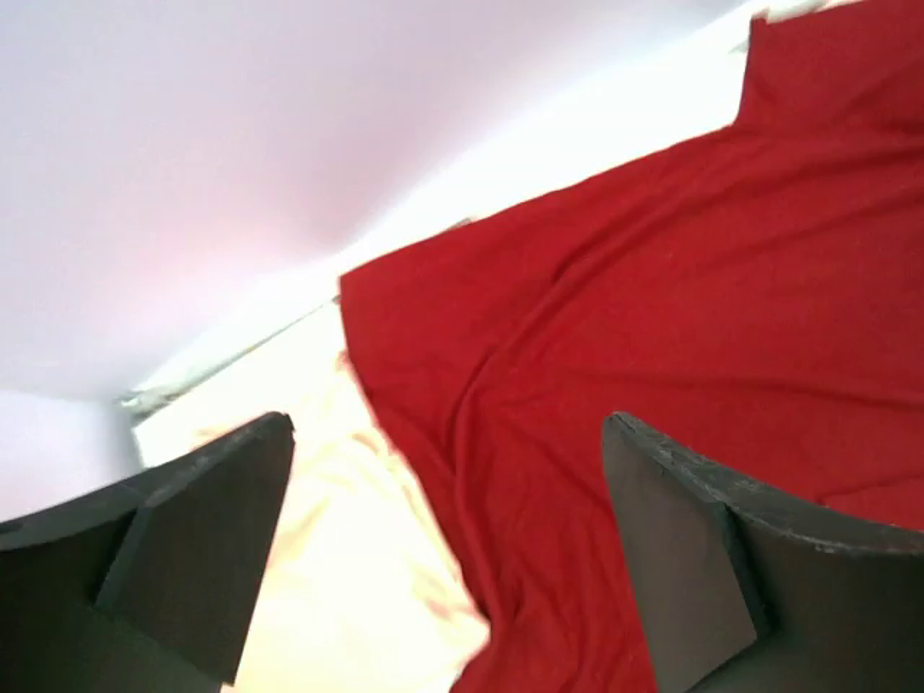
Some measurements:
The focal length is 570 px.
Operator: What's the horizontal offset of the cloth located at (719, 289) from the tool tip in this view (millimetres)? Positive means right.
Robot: 213
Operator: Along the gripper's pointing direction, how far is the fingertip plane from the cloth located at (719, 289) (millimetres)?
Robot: 248
